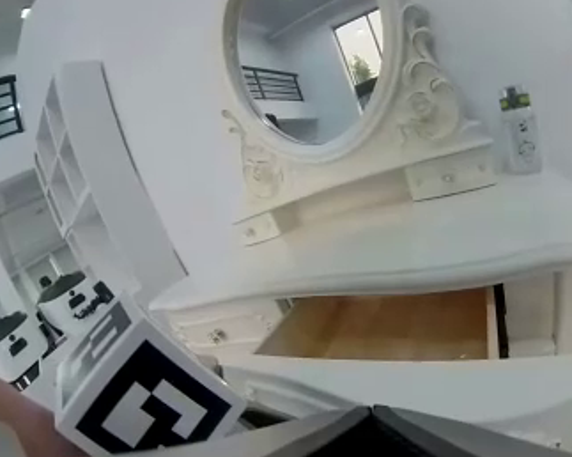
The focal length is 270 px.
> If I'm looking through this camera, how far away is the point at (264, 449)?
~6.6 cm.
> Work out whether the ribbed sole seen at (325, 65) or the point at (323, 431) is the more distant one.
Ribbed sole not visible.
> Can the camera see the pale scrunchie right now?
No.
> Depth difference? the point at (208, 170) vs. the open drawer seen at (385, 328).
~65.0 cm.
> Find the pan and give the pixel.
Can't see any pan.
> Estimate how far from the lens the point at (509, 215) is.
~26.5 cm.
